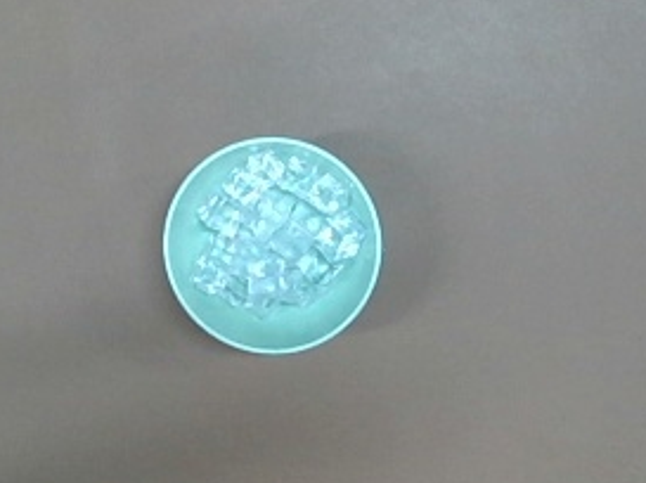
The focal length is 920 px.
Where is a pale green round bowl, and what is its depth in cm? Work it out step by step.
Pixel: (181, 273)
Endpoints: (164, 246), (382, 246)
Size in the image = 382 - 164 = 218 px
True size ≈ 13.5 cm
Distance from the camera = focal length · true size / size in the image = 920 · 13.5 / 218 = 57.0 cm
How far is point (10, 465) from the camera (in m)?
0.64
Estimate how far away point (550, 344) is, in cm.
62.7
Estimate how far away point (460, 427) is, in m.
0.64
